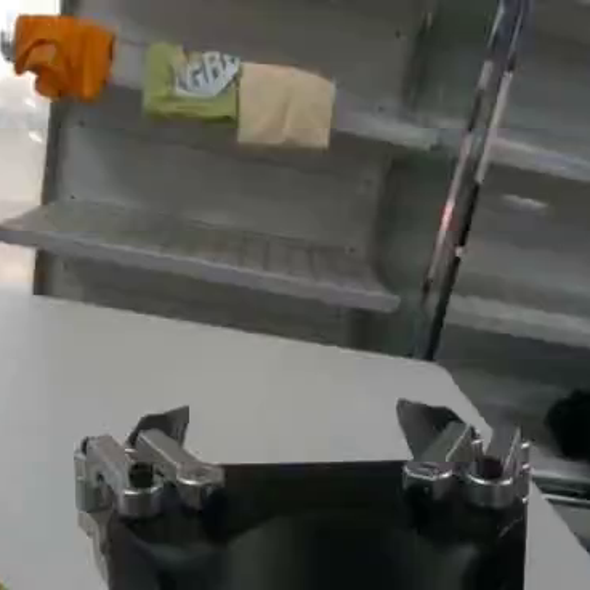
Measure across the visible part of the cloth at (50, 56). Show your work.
True size ~ 18.5 cm
Edges: (15, 55), (111, 60)
Apparent size = sqrt((111 - 15)**2 + (60 - 55)**2) = 96 px
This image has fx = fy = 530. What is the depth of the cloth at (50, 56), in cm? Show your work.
Depth = focal length * true size / apparent size = 530 * 18.5 / 96 = 102.1 cm
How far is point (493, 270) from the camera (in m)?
1.555
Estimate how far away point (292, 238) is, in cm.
151.3
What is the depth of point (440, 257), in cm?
106.0
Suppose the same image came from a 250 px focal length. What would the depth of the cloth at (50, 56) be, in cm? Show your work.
Depth = focal length * true size / apparent size = 250 * 18.5 / 96 = 48.2 cm
